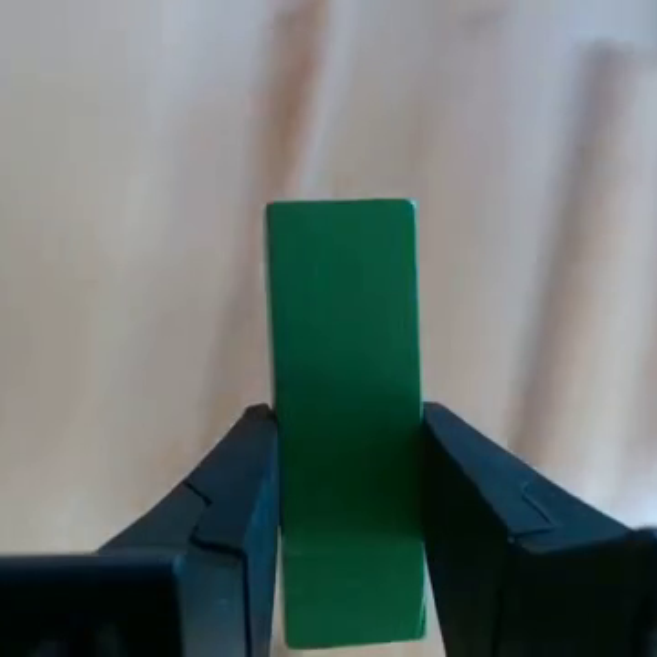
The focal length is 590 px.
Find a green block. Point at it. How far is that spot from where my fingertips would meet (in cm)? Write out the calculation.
Where the fingertips would meet: pixel (343, 430), depth ≈ 10.9 cm
Green block: pixel (340, 243), depth ≈ 10.0 cm
Forward = object depth − fingertip depth = 10.0 − 10.9 = -0.9 cm
Right of the fingertips ≈ -0.1 cm
Down from the fingertips ≈ -3.3 cm
Total distance = √(forward² + right² + down²) = √((-0.9)² + (-0.1)² + (-3.3)²) = 3.4 cm
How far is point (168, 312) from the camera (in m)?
0.161
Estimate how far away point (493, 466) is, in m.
0.080
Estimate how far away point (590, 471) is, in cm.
20.3
